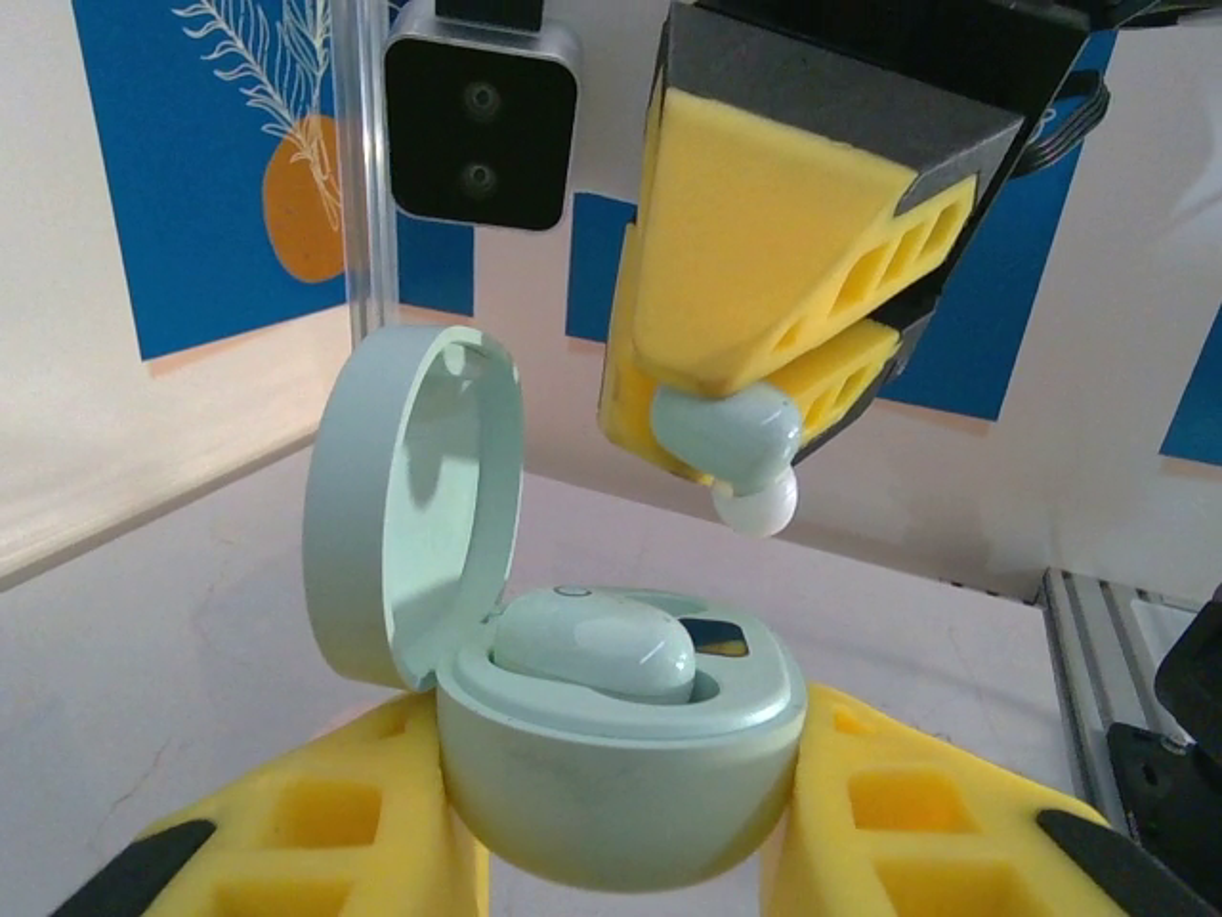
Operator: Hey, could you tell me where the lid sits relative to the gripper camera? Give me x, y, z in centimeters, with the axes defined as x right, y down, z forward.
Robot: -2.4, 0.4, 9.2
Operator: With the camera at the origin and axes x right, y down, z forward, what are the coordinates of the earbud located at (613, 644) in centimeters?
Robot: 0.0, 1.9, 7.4
